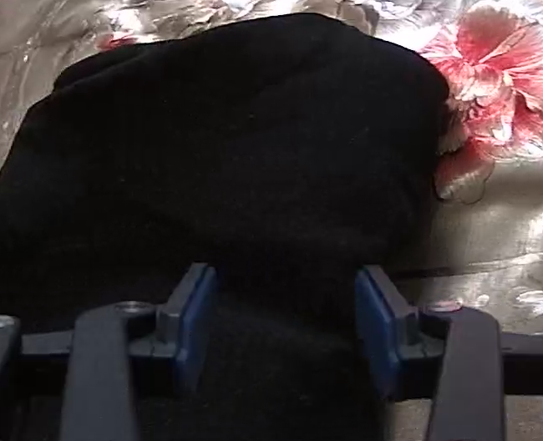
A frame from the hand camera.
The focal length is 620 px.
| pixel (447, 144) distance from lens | 26.0 cm |
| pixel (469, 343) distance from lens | 8.8 cm |
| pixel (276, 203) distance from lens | 22.4 cm |
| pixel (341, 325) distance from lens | 19.8 cm |
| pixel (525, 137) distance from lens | 24.3 cm |
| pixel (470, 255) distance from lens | 22.8 cm |
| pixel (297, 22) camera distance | 27.4 cm |
